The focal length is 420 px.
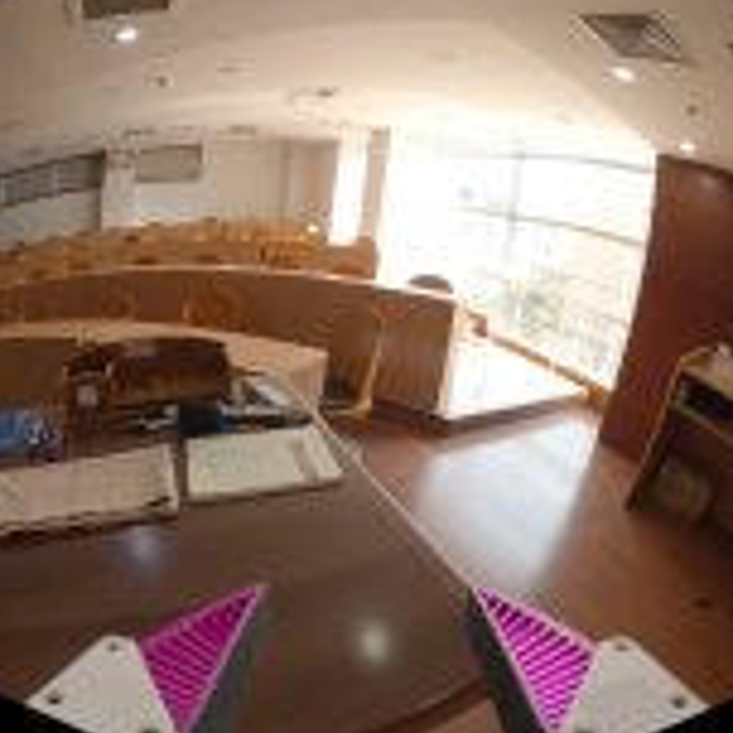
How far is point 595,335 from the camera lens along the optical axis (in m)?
3.985

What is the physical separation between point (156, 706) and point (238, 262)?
4.390m

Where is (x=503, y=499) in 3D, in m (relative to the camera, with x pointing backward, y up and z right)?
(-2.364, -0.779, 0.834)

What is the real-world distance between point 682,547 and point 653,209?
251.4 cm

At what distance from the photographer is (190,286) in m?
3.042

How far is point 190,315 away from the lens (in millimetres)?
2724

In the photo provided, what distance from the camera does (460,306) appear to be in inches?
105.66

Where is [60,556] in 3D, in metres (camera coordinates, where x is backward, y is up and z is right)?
(-0.420, -0.241, -0.429)

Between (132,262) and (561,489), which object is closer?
(561,489)

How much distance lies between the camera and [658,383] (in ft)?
9.024

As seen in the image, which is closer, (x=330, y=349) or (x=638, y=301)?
(x=330, y=349)

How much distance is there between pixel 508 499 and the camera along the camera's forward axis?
7.773 ft

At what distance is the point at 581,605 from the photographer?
1570 millimetres

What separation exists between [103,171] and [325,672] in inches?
306.33

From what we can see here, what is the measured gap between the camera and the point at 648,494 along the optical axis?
2.522 m

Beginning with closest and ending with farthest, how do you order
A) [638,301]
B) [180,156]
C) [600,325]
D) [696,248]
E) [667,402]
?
[667,402] < [696,248] < [638,301] < [600,325] < [180,156]

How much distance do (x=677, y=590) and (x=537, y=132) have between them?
4.092m

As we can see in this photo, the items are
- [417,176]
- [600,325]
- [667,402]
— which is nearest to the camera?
[667,402]

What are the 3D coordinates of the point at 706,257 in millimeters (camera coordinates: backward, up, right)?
(-2246, 933, 2463)

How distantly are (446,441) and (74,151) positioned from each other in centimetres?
707.6

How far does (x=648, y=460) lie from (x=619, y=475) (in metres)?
0.484

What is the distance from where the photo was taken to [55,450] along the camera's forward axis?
62.6 centimetres

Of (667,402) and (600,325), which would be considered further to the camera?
(600,325)
